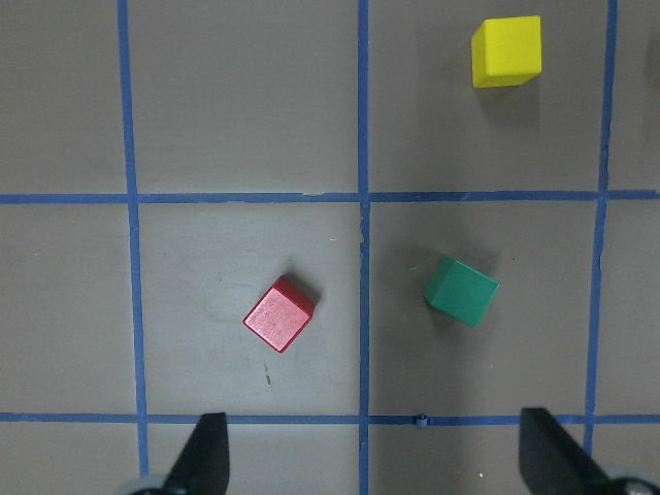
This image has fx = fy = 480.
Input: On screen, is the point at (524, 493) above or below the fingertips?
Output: below
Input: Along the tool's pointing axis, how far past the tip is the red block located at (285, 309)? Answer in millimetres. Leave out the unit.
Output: 289
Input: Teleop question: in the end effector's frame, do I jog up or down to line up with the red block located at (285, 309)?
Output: down
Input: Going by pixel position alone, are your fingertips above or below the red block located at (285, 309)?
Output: below
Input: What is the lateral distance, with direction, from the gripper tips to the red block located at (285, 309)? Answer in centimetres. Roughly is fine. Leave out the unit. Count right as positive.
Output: -6
